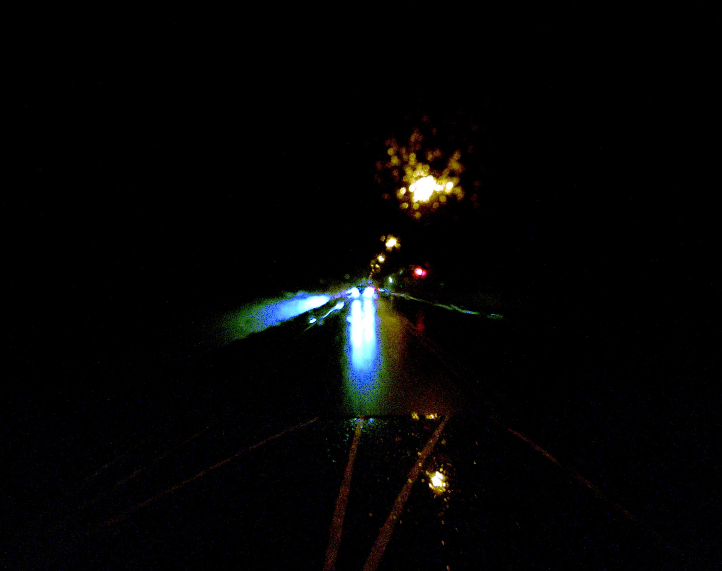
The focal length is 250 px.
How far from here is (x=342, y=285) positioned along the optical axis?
39084 mm

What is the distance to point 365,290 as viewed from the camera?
97.3ft

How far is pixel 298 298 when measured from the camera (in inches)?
515

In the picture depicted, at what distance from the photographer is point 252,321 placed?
7.77m

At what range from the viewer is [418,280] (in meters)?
32.5

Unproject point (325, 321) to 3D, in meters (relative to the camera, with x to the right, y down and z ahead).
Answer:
(-1.80, 1.62, 12.31)

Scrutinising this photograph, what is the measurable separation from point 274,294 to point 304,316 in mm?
3507

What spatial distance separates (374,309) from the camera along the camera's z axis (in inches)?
696

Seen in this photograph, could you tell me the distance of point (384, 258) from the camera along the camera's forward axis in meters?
32.2

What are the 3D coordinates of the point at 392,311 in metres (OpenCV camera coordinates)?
(1.89, 1.46, 16.12)

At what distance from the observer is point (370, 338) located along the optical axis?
8.14 metres

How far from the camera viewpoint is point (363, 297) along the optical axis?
97.0 feet

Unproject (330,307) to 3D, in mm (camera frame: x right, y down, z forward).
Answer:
(-2369, 1392, 18974)

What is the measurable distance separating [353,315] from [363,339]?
6.57 metres
